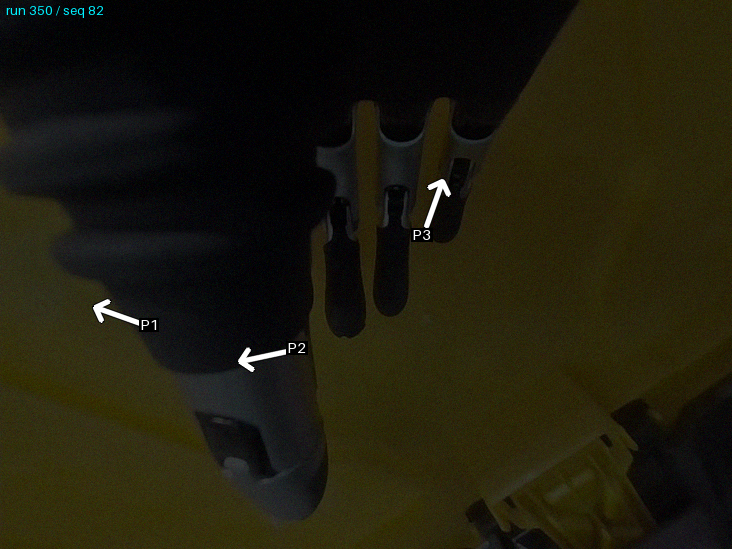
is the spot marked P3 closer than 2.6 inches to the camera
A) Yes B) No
B
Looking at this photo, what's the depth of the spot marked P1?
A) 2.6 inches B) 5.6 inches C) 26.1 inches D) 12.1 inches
B
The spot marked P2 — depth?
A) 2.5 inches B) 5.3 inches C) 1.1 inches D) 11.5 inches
A
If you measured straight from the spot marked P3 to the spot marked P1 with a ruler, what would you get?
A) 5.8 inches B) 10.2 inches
A
